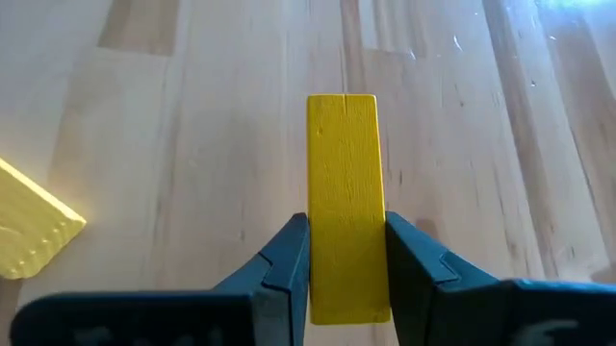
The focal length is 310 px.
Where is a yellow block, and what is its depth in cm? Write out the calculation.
Location: (349, 293)
Edges: (345, 95), (351, 323)
Size in the image = √((351 − 345)² + (323 − 95)²) = 228 px
Actual size ≈ 7.1 cm
Depth = focal length × actual size ÷ size in the image = 310 × 7.1 ÷ 228 = 9.7 cm
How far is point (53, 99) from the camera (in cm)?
11.9
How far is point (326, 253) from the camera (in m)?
0.092
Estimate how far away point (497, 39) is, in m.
0.189
